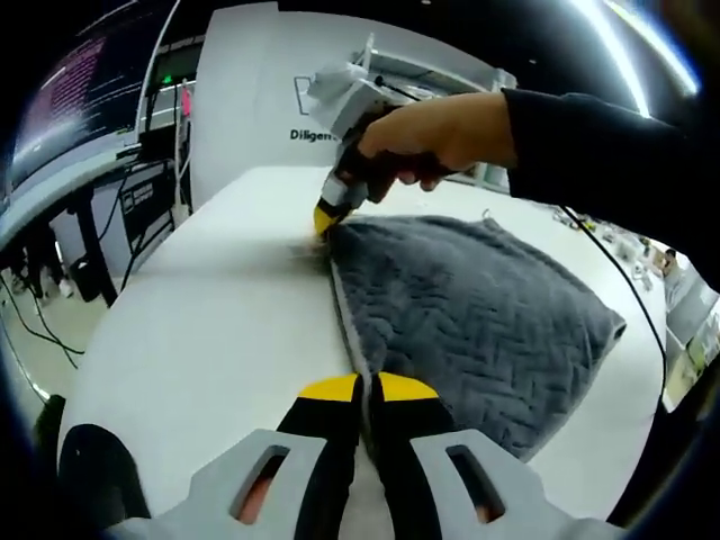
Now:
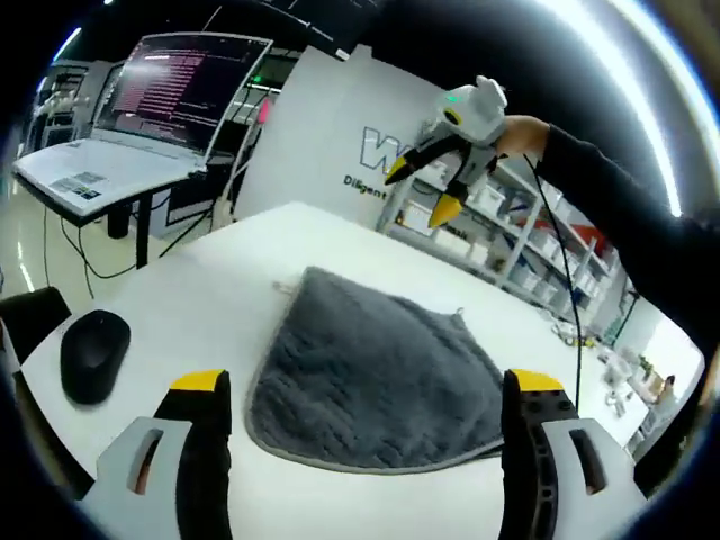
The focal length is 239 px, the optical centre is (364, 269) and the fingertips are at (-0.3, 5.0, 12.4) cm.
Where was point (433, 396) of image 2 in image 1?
[542, 311]
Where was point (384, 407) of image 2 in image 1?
[518, 349]
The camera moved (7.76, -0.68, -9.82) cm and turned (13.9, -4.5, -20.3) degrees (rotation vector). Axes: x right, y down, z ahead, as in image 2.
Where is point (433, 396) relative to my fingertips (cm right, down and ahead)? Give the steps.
Match in image 1: (542, 311)
Lens distortion: too large to triangulate
Depth ≈ 25.5 cm
Right of the camera ≈ 8.5 cm
Down from the camera ≈ 15.6 cm
Offset = (right, down, depth) − fingertips = (8.5, 15.6, 25.5) − (-0.3, 5.0, 12.4) = (8.8, 10.6, 13.1) cm
Between the fingers? no
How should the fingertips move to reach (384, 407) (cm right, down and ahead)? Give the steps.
Match in image 1: (518, 349)
Lens distortion: too large to triangulate
Depth ≈ 21.5 cm
Right of the camera ≈ 2.0 cm
Down from the camera ≈ 14.2 cm
Offset = (right, down, depth) − fingertips = (2.0, 14.2, 21.5) − (-0.3, 5.0, 12.4) = (2.3, 9.2, 9.1) cm
Between the fingers? no
